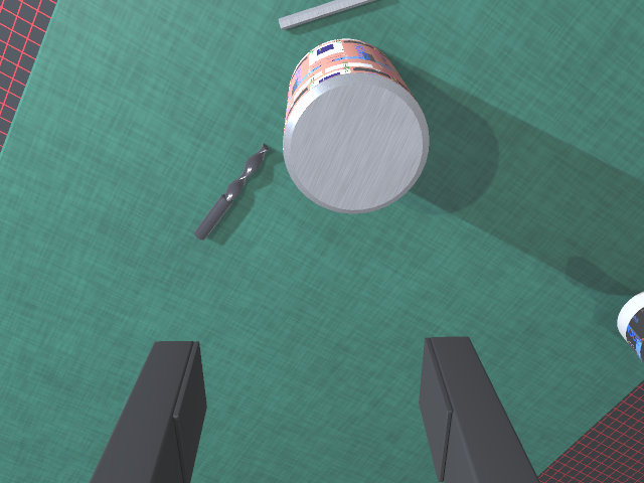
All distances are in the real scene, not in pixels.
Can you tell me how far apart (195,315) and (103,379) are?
0.107 metres

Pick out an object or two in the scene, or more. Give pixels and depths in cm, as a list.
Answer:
- can [352,129]: 28.5 cm

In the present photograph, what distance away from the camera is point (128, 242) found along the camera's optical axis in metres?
0.435

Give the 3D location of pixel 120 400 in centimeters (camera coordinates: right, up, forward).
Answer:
(-17.6, -13.9, 50.7)

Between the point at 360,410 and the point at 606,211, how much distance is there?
0.858 ft

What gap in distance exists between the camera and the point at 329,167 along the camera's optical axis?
29.4 cm

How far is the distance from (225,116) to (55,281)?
19.1 centimetres

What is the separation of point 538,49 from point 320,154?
18.4cm

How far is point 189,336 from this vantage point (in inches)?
18.77

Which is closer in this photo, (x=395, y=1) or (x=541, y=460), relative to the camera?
(x=395, y=1)

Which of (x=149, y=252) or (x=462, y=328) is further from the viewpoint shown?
(x=462, y=328)

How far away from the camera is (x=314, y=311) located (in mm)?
468

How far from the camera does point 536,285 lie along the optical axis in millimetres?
461

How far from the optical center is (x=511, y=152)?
0.409 m

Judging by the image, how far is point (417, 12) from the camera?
0.364 meters

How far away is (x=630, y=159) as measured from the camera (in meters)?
0.414

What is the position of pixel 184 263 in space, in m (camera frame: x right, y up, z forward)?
(-0.105, -0.017, 0.444)

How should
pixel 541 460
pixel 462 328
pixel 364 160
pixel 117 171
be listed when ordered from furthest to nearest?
1. pixel 541 460
2. pixel 462 328
3. pixel 117 171
4. pixel 364 160
